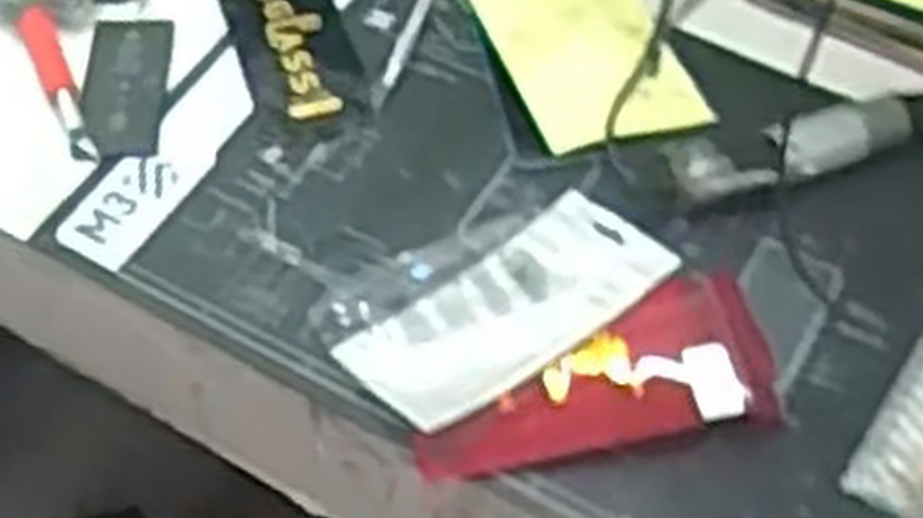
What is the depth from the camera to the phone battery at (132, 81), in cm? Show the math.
Edge pixels: (132, 21), (116, 159)
Real size across the line of sight ≈ 8.2 cm
Size in pixels = √((132 − 116)² + (159 − 21)²) = 139 px
Focal length ≈ 1520 px
Distance = focal length × real size / size in pixels = 1520 × 8.2 / 139 = 89.7 cm
